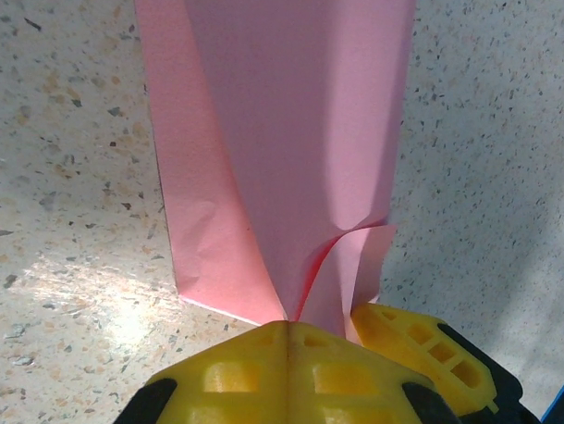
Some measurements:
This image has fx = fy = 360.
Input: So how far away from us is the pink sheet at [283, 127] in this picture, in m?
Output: The pink sheet at [283, 127] sits about 0.120 metres away.
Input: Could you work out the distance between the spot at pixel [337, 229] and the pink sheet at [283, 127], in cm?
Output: Best guess: 5.2 centimetres.
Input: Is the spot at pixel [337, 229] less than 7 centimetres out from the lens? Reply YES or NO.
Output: NO
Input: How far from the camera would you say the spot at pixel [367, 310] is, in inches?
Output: 6.7 inches.
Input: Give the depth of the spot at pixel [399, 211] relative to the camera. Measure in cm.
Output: About 16.9 centimetres from the camera.
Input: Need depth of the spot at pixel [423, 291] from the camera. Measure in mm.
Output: About 207 millimetres from the camera.
